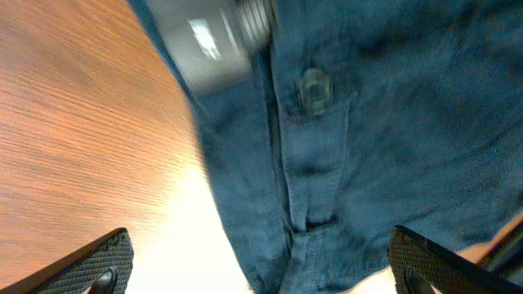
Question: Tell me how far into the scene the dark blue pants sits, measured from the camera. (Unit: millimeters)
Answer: 168

